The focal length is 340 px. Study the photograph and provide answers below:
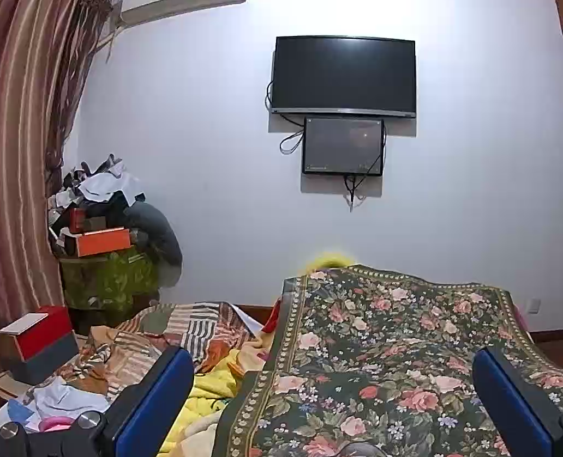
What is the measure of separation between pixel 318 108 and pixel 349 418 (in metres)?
1.475

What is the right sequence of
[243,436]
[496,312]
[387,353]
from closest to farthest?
[243,436] → [387,353] → [496,312]

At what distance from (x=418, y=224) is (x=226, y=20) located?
160.3 centimetres

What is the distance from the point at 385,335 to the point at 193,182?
1386mm

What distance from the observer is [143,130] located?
1842 millimetres

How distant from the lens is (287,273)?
1.807 metres

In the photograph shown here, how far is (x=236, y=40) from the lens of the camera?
1694 millimetres

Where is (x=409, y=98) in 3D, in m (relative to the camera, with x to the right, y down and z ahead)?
(0.619, -0.668, 1.514)

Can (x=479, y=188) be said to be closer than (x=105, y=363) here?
No

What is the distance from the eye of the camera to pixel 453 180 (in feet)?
5.178

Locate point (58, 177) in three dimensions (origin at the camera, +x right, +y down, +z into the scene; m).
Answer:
(-1.424, -0.344, 1.761)

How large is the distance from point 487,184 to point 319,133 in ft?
3.088

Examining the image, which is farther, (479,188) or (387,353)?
(479,188)

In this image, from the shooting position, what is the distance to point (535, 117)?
143.4 cm

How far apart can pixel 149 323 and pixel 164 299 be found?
2.717 feet

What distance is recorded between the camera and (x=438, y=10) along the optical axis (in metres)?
1.466

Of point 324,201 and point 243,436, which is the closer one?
point 243,436

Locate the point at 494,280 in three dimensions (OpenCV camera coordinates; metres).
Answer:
(1.192, 0.283, 1.599)

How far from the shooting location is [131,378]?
2.453ft

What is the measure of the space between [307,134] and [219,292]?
3.259ft

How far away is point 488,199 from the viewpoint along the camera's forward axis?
1.553 m

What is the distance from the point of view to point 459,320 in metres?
0.838

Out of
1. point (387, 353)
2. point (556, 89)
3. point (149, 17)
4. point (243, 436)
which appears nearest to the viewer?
point (243, 436)
